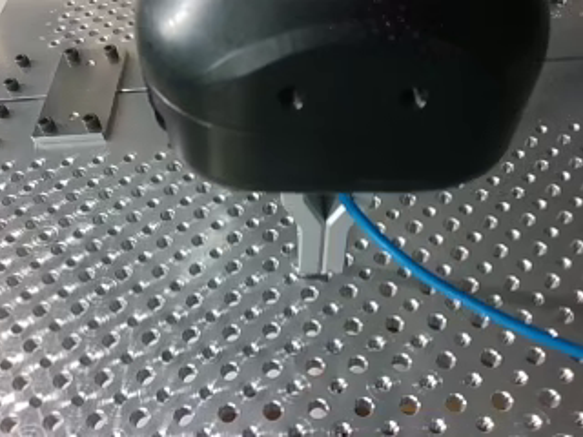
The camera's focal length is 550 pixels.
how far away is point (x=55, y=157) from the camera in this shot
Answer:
36.0 cm.
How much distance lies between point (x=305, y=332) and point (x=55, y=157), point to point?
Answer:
20.7 cm.
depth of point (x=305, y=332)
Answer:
27.3 cm.
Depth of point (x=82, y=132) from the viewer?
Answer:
36.7 cm.
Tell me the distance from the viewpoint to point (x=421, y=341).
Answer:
26.5 cm.
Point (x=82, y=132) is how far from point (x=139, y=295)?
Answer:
13.9 cm.
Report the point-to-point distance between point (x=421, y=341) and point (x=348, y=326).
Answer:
3.5 cm.
